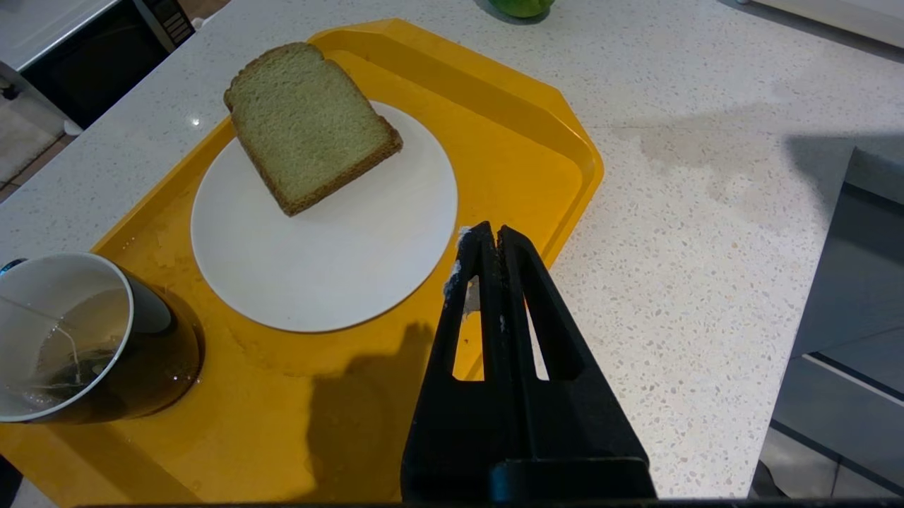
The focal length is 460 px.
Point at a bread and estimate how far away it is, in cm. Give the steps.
Pixel: (307, 123)
Endpoints: (248, 154), (357, 85)
Span in the image = √((357 - 248)² + (154 - 85)²) = 129 px
True span ≈ 10.1 cm
Depth = focal length × true span / span in the image = 460 × 10.1 / 129 = 36.0 cm
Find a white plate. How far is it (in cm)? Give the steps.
Pixel: (339, 268)
Endpoints: (196, 259), (456, 187)
Span in the image = √((456 - 196)² + (259 - 187)²) = 270 px
True span ≈ 19.7 cm
Depth = focal length × true span / span in the image = 460 × 19.7 / 270 = 33.6 cm
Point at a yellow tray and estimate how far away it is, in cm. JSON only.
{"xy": [508, 142], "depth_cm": 39.3}
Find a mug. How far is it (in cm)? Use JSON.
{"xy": [85, 339], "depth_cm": 26.8}
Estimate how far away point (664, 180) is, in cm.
37.8
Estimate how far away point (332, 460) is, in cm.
29.2
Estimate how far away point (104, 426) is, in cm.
29.8
